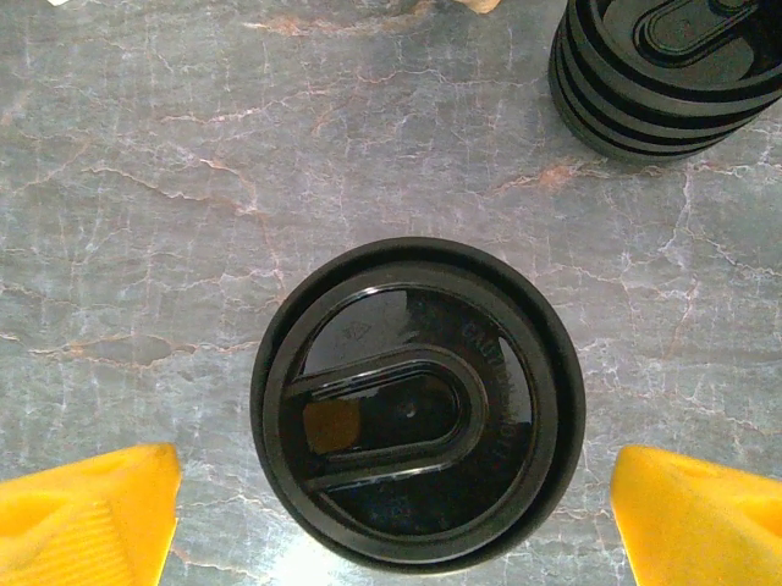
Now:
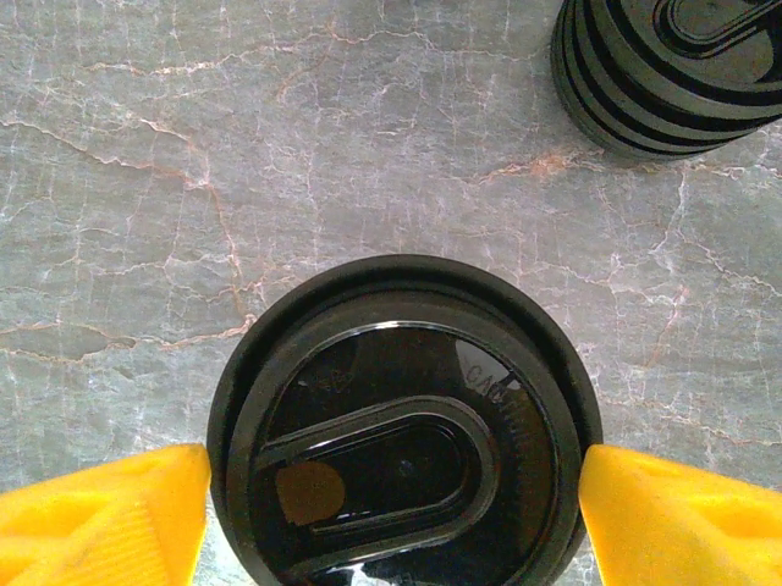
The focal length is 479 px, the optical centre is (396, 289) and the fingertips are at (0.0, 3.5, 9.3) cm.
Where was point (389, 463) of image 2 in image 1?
[396, 404]
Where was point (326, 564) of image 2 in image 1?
[339, 481]
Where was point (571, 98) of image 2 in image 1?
[568, 113]
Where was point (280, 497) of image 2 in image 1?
[305, 428]
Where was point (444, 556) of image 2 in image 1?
[437, 484]
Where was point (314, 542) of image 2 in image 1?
[331, 466]
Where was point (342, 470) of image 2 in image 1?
[357, 409]
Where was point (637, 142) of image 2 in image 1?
[632, 146]
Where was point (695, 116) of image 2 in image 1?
[681, 117]
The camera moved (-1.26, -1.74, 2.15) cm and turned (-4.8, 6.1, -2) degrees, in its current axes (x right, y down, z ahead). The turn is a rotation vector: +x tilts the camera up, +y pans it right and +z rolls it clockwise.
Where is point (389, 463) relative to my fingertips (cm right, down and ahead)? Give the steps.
Match in image 1: (396, 404)
Lens distortion: small
With the camera's turn undone = (396, 404) rotated by (4.8, -6.1, 2) degrees = (342, 362)
Parallax in y = 362 - 463 = -101 px
Pixels from centre = 362 - 289 = 73 px
Depth = (focal length × move down - pixels from centre × move ahead) / parallax = (479 × (-1.74) - 73 × 2.15) / (-101) = (-833.46 - 156.95) / (-101) = -990.41 / (-101) = 9.8 cm
Right of the camera = (x - centre x) × depth / focal length = (389 - 396) × 9.8 / 479 = -0.1 cm
Down from the camera = (y - centre y) × depth / focal length = (463 - 289) × 9.8 / 479 = 3.6 cm
From the fingertips = (right, down, depth) - fingertips = (-0.1, 3.6, 9.8) - (0.0, 3.5, 9.3) = (-0.1, 0.1, 0.5) cm
Would closing now pinch that exact spot? yes
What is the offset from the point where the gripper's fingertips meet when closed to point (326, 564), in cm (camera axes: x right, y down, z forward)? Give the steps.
Match in image 1: (339, 481)
Lens distortion: small
With the camera's turn undone = (339, 481) rotated by (4.8, -6.1, 2) degrees = (283, 436)
Parallax in y = 436 - 564 = -128 px
Pixels from centre = 436 - 289 = 147 px
Depth = (focal length × move down - pixels from centre × move ahead) / parallax = (479 × (-1.74) - 147 × 2.15) / (-128) = (-833.46 - 316.05) / (-128) = -1149.51 / (-128) = 9.0 cm
Right of the camera = (x - centre x) × depth / focal length = (326 - 396) × 9.0 / 479 = -1.3 cm
Down from the camera = (y - centre y) × depth / focal length = (564 - 289) × 9.0 / 479 = 5.2 cm
From the fingertips = (right, down, depth) - fingertips = (-1.3, 5.2, 9.0) - (0.0, 3.5, 9.3) = (-1.3, 1.7, -0.3) cm
Would closing now pinch that exact spot? maybe
